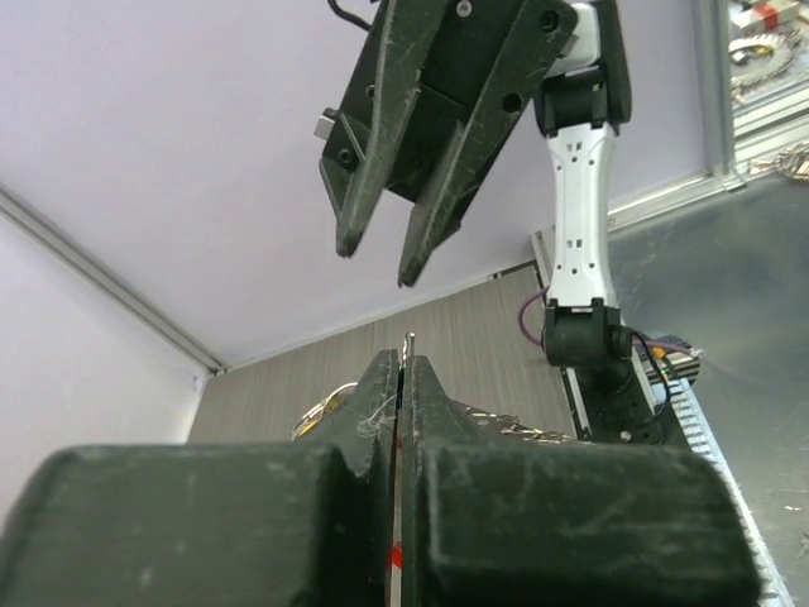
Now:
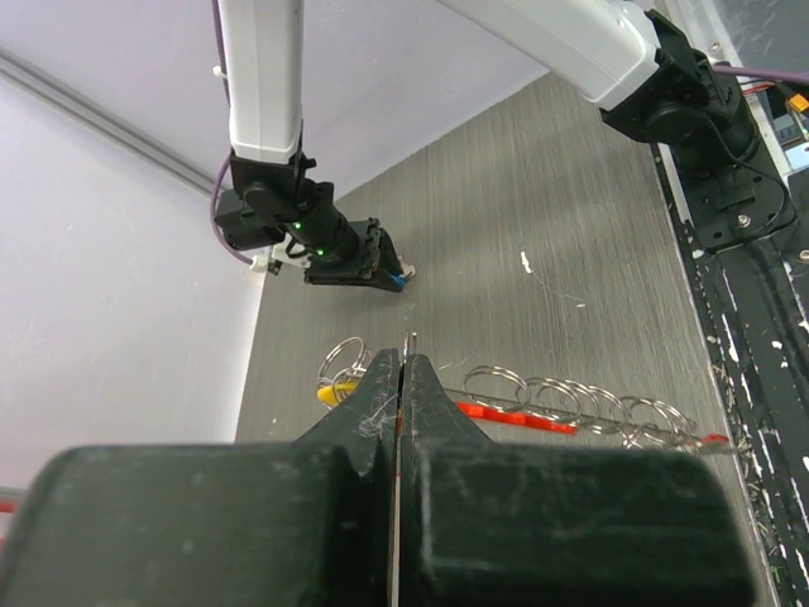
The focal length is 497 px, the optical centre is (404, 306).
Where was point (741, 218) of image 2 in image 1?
[624, 433]
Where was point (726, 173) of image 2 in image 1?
[613, 396]
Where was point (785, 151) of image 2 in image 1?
[651, 385]
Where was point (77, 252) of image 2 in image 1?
[14, 375]
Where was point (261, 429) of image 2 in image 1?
hidden
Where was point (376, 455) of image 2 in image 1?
on the gripper
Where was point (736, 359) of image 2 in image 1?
hidden
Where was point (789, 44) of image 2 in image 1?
[649, 308]
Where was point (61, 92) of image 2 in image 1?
[40, 222]
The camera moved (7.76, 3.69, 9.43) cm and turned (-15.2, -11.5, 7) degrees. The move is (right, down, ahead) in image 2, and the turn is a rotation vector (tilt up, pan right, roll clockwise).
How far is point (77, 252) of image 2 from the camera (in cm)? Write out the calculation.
In image 1: (14, 375)
Lens distortion: small
Corrected for the turn = (14, 375) rotated by (15.2, 11.5, -7) degrees = (160, 278)
Parallax in x = 160 - 77 = 83 px
Pixels from centre = 160 - 404 = -244 px
Depth = (focal length × move right - pixels from centre × move ahead) / parallax = (497 × 7.76 - (-244) × 9.43) / 83 = (3856.72 - (-2300.92)) / 83 = 6157.64 / 83 = 74.2 cm
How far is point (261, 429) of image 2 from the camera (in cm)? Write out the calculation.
In image 1: hidden, so can't triangulate
Depth by eye ≈ 77.7 cm
